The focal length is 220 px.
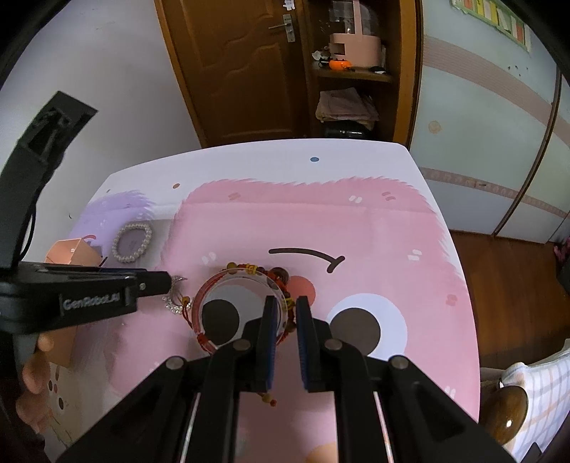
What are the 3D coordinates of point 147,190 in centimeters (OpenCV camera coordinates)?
(-23.8, -9.5, 31.3)

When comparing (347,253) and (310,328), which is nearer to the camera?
(310,328)

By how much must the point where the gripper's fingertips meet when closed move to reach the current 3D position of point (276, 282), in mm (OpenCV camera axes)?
(-6, -13, 4)

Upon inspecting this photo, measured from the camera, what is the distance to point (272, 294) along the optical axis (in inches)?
5.40

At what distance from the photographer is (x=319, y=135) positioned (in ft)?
4.233

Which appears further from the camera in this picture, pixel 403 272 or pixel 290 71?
pixel 290 71

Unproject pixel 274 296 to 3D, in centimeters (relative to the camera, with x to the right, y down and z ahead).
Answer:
(-0.6, 3.0, 12.4)

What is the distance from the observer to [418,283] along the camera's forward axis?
167 mm

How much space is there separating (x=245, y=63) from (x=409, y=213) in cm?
136.3

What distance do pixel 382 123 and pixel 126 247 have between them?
0.983 m

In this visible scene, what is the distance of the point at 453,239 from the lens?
3.014 ft

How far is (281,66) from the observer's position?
968mm

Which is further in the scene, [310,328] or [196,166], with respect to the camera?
[196,166]

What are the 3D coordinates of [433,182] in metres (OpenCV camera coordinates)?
(0.638, -0.270, 0.756)

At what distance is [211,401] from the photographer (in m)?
0.050

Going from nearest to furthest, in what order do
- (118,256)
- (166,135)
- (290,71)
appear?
(118,256) → (290,71) → (166,135)

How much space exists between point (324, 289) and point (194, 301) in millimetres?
103

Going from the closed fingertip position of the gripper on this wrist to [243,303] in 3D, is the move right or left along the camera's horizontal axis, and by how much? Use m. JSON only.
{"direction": "left", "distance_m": 0.036}

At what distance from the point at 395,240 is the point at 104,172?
1169mm

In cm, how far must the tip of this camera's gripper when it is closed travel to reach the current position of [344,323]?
5.8

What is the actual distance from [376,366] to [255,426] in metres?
0.112

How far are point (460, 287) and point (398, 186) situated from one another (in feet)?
0.484

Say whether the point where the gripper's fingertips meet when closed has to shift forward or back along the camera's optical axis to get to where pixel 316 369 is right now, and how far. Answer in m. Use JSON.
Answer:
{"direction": "back", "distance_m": 0.060}

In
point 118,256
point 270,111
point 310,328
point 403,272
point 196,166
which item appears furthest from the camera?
point 270,111

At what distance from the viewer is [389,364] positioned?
2.56 inches

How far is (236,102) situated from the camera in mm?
1204

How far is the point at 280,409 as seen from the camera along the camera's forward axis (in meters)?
0.123
